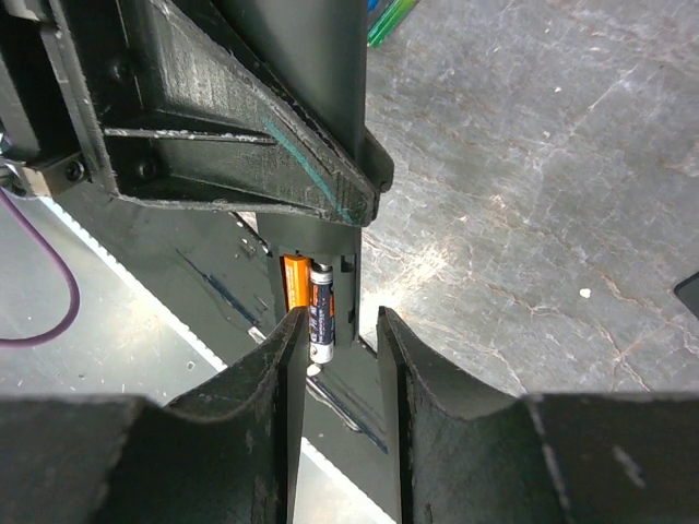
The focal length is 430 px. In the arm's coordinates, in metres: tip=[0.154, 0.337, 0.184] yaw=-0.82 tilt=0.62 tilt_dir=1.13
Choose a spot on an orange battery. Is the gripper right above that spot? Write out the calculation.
Orange battery: at (297, 266)
Spot straight below the gripper: (353, 295)
Gap right in the picture ≈ -0.020 m
Gap up in the picture ≈ 0.012 m
Picture right, in the arm's axes = (cos(yaw), sin(yaw)) = (cos(-0.82), sin(-0.82)) = (0.682, -0.731)
Picture up, in the arm's axes = (-sin(yaw), cos(yaw)) = (0.731, 0.682)
Move = gap right · picture right + gap up · picture up = -0.020 · (0.682, -0.731) + 0.012 · (0.731, 0.682) = (-0.005, 0.023) m
New position = tip + move = (0.154, 0.337) + (-0.005, 0.023) = (0.149, 0.360) m
Distance to move = √((-0.005)² + 0.023²) = 0.024 m
Lined up (within 0.02 m)? 0.024 ≥ 0.02, so no
